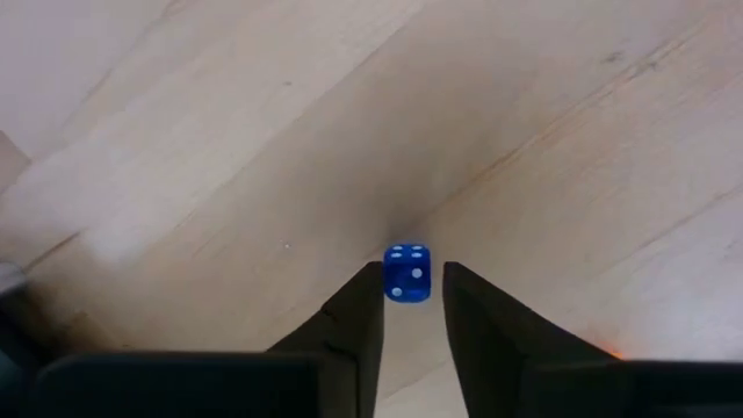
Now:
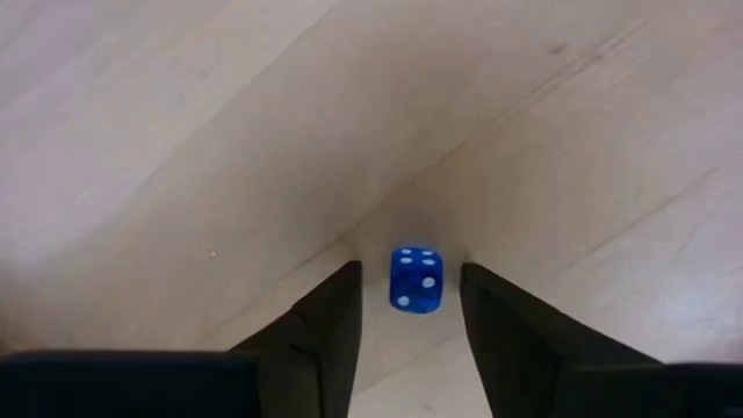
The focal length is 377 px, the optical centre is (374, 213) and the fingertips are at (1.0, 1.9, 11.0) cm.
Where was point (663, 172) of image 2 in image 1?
[712, 172]
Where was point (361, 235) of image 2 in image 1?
[422, 233]
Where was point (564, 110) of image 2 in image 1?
[617, 114]
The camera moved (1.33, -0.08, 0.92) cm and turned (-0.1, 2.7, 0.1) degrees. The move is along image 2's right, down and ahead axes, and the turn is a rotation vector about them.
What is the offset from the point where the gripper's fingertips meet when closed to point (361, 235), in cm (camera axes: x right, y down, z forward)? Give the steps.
In image 1: (422, 233)
Lens distortion: small
Corrected for the turn = (422, 233) rotated by (0.1, -2.7, -0.1) degrees = (404, 232)
Parallax in x = 404 - 361 = 43 px
Pixels from centre = 404 - 374 = 30 px
Depth = (focal length · move right - pixels from centre · move ahead) / parallax = (377 · 1.33 - 30 · 0.92) / 43 = (501.41 - 27.6) / 43 = 473.81 / 43 = 11.0 cm
Right of the camera = (x - centre x) · depth / focal length = (361 - 374) · 11.0 / 377 = -0.4 cm
Down from the camera = (y - centre y) · depth / focal length = (235 - 213) · 11.0 / 377 = 0.6 cm
From the fingertips = (right, down, depth) - fingertips = (-0.4, 0.6, 11.0) - (1.0, 1.9, 11.0) = (-1.4, -1.3, 0.0) cm
Between the fingers? maybe
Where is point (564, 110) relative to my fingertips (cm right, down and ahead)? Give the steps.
In image 1: (617, 114)
Lens distortion: small
Corrected for the turn = (617, 114) rotated by (0.1, -2.7, -0.1) degrees = (593, 116)
Parallax in x = 593 - 564 = 29 px
Pixels from centre = 593 - 374 = 219 px
Depth = (focal length · move right - pixels from centre · move ahead) / parallax = (377 · 1.33 - 219 · 0.92) / 29 = (501.41 - 201.48) / 29 = 299.93 / 29 = 10.3 cm
Right of the camera = (x - centre x) · depth / focal length = (564 - 374) · 10.3 / 377 = 5.2 cm
Down from the camera = (y - centre y) · depth / focal length = (110 - 213) · 10.3 / 377 = -2.8 cm
From the fingertips = (right, down, depth) - fingertips = (5.2, -2.8, 10.3) - (1.0, 1.9, 11.0) = (4.2, -4.7, -0.7) cm
Between the fingers? no
